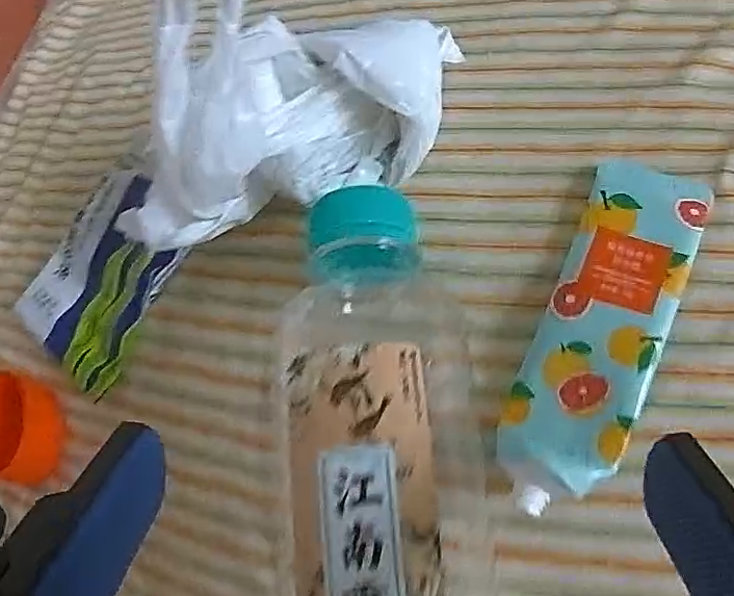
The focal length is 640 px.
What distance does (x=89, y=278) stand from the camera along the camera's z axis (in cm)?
24.2

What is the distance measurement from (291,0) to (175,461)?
0.696 ft

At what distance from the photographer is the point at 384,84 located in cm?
18.9

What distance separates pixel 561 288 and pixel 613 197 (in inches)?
1.36

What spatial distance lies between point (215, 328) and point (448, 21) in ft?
0.49

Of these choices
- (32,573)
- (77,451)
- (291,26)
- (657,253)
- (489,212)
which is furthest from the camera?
(291,26)

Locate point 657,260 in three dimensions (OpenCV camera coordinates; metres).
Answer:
(0.083, -0.010, 0.171)

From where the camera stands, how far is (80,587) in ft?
0.26

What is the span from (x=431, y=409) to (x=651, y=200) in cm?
9.6

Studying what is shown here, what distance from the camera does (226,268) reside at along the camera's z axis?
236 millimetres

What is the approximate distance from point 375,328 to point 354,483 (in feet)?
0.12

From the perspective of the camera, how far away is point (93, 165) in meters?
0.29

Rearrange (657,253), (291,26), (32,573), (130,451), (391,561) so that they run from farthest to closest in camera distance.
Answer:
(291,26), (657,253), (391,561), (130,451), (32,573)

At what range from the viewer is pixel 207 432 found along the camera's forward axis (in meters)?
0.21

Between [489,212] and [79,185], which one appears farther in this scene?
[79,185]

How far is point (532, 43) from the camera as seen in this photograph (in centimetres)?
22.1

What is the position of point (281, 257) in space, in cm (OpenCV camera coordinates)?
(-3.1, -1.4, 22.8)

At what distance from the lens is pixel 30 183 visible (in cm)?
30.8

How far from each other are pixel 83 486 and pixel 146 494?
1.6cm

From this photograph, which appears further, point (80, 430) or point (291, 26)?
point (291, 26)

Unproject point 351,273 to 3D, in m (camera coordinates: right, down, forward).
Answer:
(-0.004, -0.007, 0.169)

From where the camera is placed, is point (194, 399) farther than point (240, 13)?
Yes

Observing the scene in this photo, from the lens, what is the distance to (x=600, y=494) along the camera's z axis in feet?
0.53
